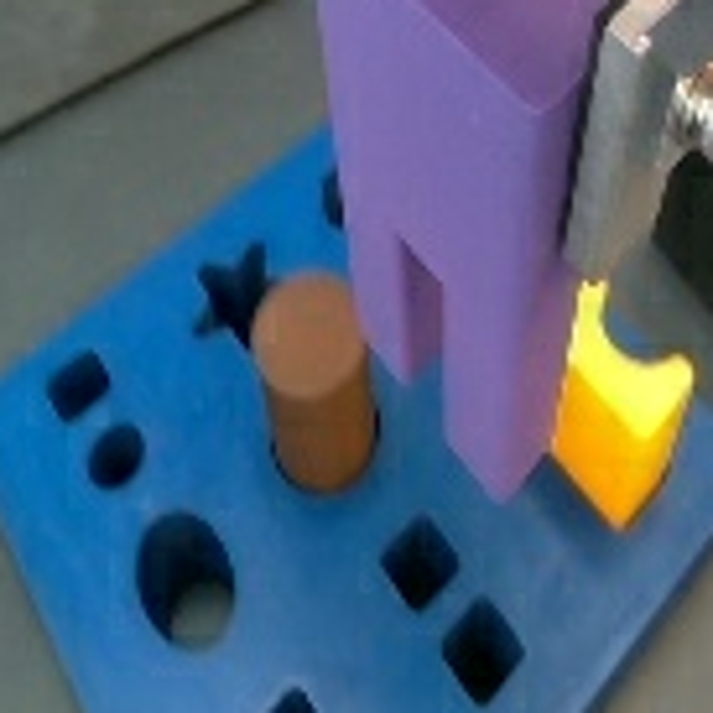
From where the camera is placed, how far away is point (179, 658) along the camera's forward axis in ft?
0.97

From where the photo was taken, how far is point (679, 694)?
322mm

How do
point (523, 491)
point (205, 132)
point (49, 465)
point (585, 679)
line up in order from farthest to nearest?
point (205, 132) > point (49, 465) > point (523, 491) > point (585, 679)

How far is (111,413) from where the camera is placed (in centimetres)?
34.2

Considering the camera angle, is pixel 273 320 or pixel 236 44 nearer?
pixel 273 320

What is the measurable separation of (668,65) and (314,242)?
0.27m

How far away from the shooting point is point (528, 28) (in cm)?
11.9

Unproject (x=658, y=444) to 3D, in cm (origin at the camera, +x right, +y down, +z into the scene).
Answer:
(10.3, 2.3, 27.4)

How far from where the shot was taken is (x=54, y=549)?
318 millimetres

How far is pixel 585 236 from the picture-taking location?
13.0 centimetres

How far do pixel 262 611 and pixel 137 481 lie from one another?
66mm

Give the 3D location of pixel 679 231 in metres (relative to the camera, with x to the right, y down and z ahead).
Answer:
(0.164, -0.047, 0.399)

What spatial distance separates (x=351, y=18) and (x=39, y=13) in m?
0.40

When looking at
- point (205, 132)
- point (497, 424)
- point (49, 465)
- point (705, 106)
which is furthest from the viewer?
point (205, 132)

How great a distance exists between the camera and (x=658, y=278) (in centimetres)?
41.2

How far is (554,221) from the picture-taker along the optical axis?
0.434ft

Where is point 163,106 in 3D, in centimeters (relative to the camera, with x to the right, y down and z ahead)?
(-11.5, -11.3, 49.3)

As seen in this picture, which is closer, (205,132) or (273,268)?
(273,268)

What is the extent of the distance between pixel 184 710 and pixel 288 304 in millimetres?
109

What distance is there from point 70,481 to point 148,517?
0.04 metres

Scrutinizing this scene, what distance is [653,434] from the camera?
262mm

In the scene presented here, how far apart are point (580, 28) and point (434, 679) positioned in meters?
0.21

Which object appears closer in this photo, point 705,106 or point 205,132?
point 705,106
